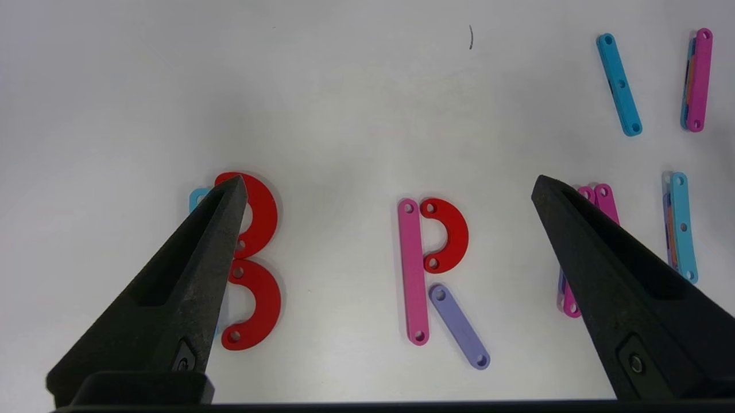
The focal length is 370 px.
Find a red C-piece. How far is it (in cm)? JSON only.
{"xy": [443, 260], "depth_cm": 34.0}
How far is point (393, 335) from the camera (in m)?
0.328
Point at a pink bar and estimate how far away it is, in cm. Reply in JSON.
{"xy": [409, 225], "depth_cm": 33.7}
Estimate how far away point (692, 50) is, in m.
0.439
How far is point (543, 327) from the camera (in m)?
0.358
